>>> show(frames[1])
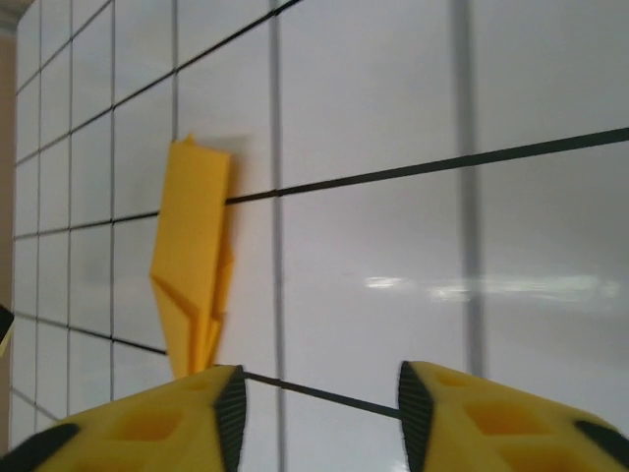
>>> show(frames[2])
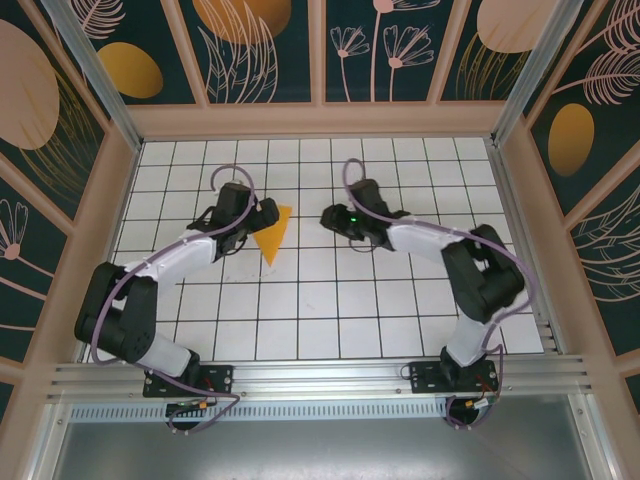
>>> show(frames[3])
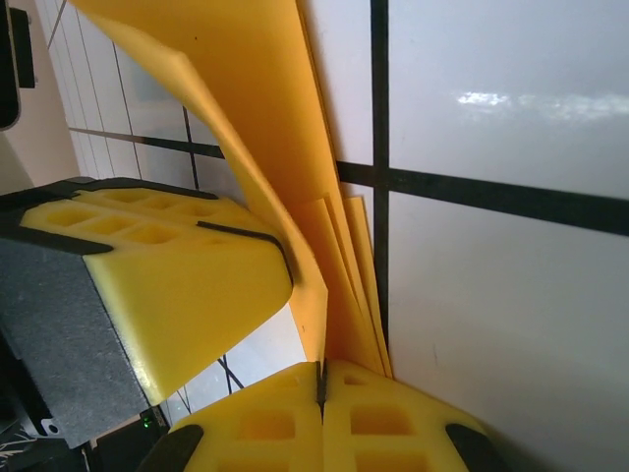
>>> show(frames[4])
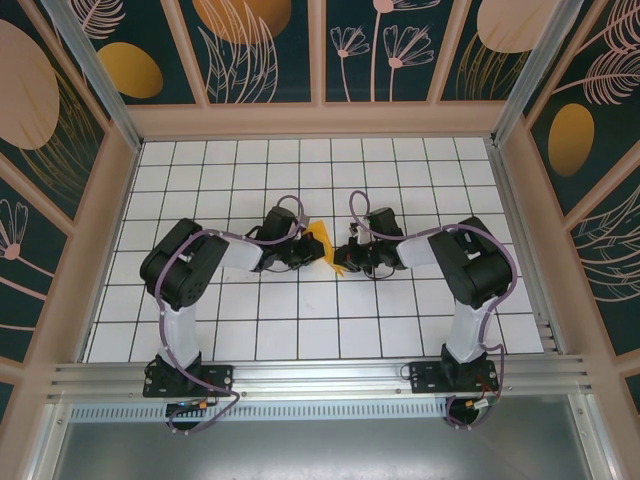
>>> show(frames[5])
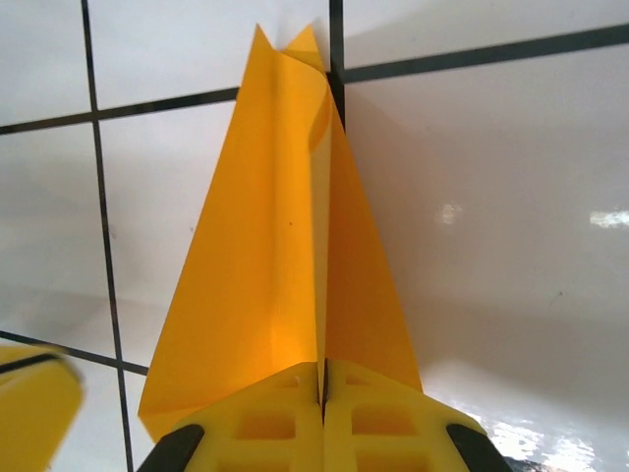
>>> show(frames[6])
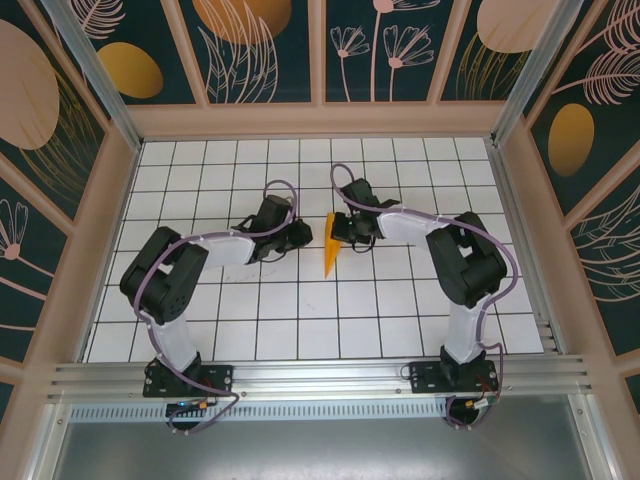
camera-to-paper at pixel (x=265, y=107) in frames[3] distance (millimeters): 84
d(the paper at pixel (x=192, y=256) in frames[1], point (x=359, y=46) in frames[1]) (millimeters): 153
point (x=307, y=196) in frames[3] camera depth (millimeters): 83
